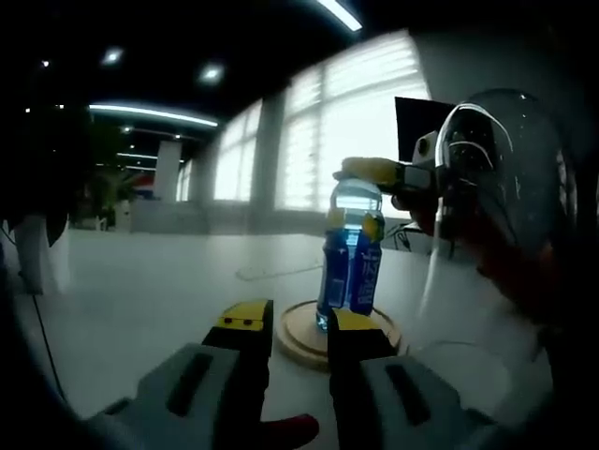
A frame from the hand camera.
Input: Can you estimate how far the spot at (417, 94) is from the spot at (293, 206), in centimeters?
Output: A string stretched from the spot at (293, 206) to the spot at (417, 94) would measure 167.4 cm.
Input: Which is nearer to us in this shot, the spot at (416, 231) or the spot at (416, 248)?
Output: Of the two, the spot at (416, 231) and the spot at (416, 248), the one nearest the camera is the spot at (416, 231).
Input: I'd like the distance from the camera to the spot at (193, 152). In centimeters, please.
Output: The camera is separated from the spot at (193, 152) by 487.2 cm.
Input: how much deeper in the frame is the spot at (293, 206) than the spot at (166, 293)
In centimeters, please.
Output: Along the optical axis, the spot at (293, 206) is offset behind the spot at (166, 293) by 189.6 cm.
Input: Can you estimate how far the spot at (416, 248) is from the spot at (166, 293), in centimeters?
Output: The straight-line distance between the spot at (166, 293) and the spot at (416, 248) is 124.8 cm.
